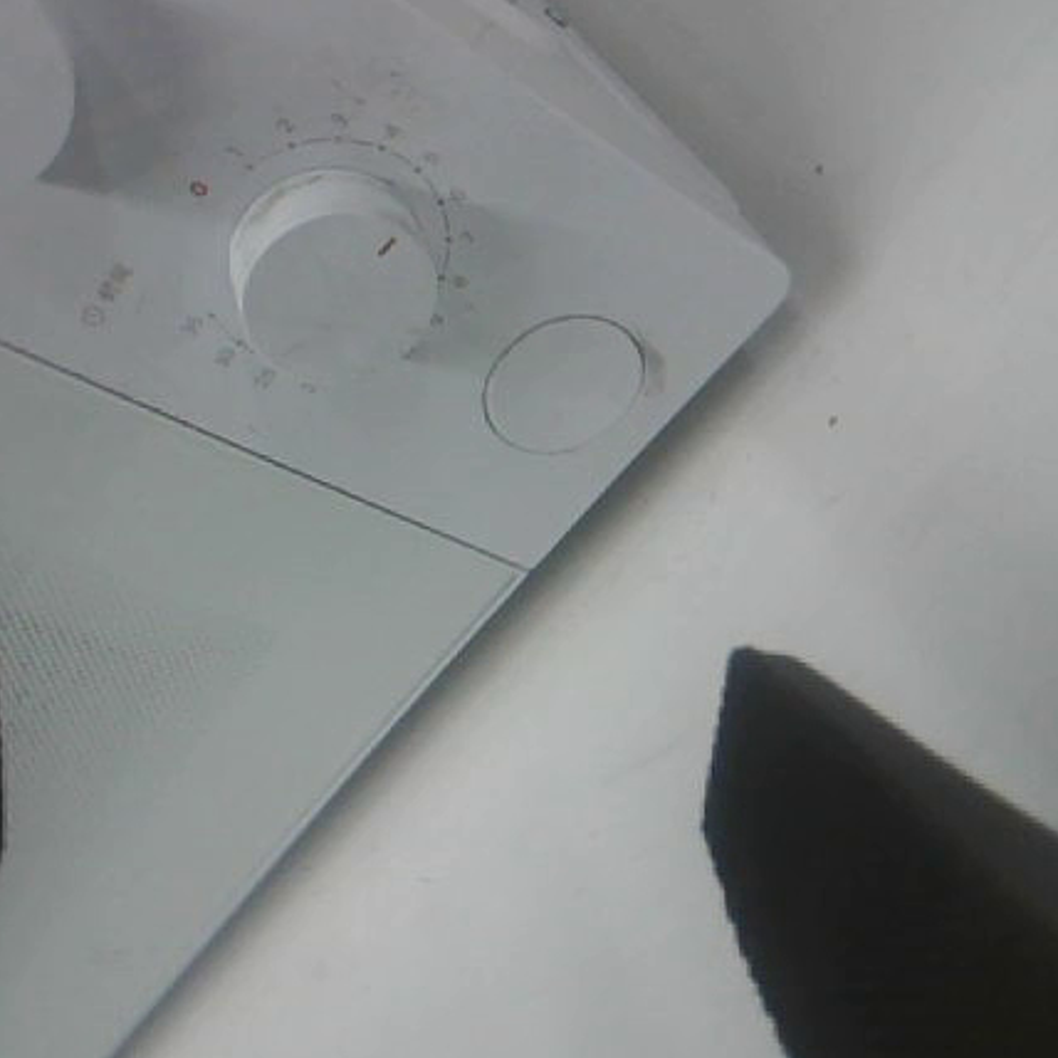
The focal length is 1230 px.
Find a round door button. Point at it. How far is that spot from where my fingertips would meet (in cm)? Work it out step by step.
Where the fingertips would meet: pixel (354, 745), depth ≈ 12.0 cm
Round door button: pixel (562, 386), depth ≈ 26.3 cm
Forward = object depth − fingertip depth = 26.3 − 12.0 = 14.3 cm
Right of the fingertips ≈ 4.5 cm
Down from the fingertips ≈ -3.9 cm
Total distance = √(forward² + right² + down²) = √(14.3² + 4.5² + (-3.9)²) = 15.5 cm
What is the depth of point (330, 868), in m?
0.347
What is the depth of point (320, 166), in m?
0.224
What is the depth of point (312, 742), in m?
0.318
